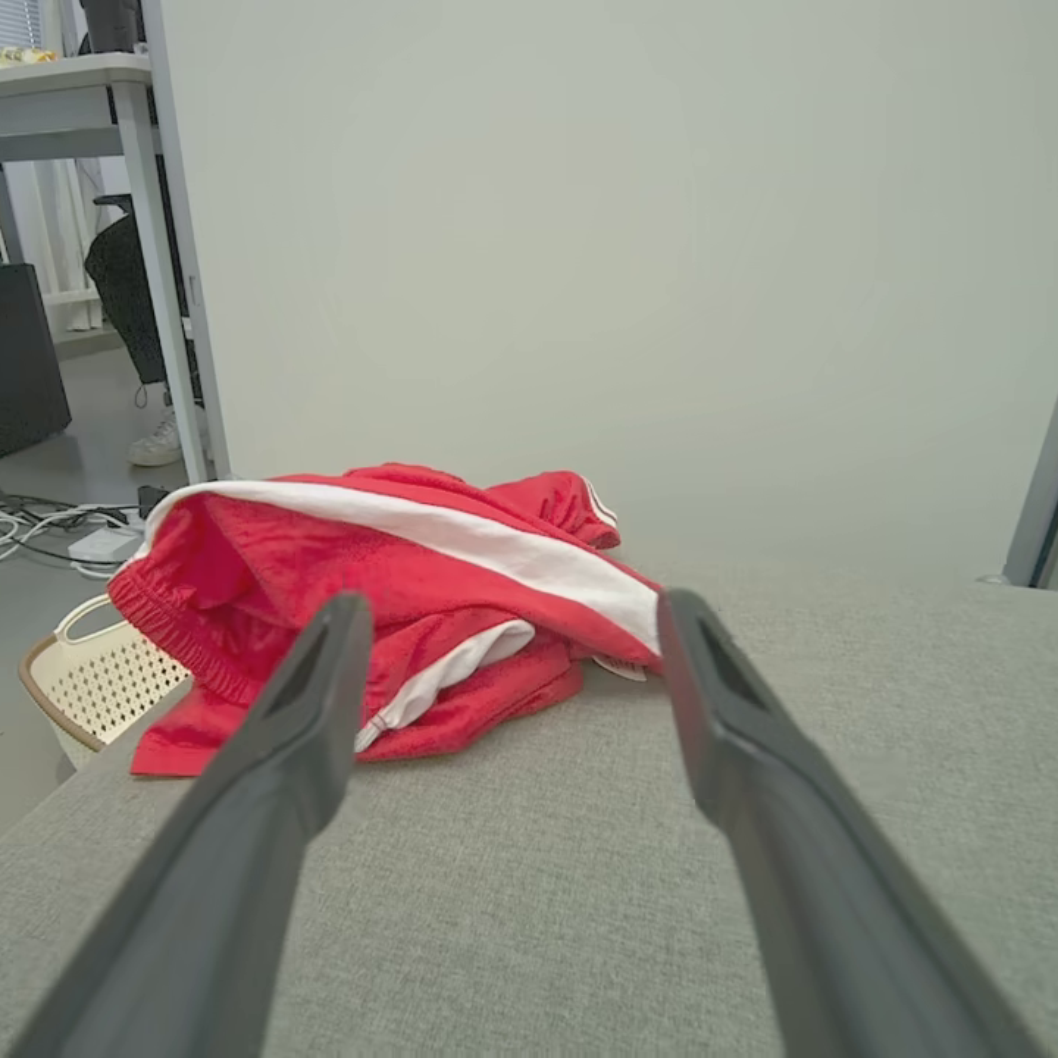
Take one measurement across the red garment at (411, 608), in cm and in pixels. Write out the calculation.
Physical span: about 22.2 cm
Opposite edges: (147, 636), (652, 584)
Apparent span = sqrt((652 - 147)^2 + (636 - 584)^2) = 508 px
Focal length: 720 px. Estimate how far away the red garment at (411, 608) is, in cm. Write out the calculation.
Distance = focal length * physical span / apparent span = 720 * 22.2 / 508 = 31.5 cm
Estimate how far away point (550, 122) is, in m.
0.719
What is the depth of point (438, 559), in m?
0.313
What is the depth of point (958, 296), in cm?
68.0
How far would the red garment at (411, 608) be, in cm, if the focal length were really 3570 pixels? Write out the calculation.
Distance = focal length * physical span / apparent span = 3570 * 22.2 / 508 = 156.0 cm
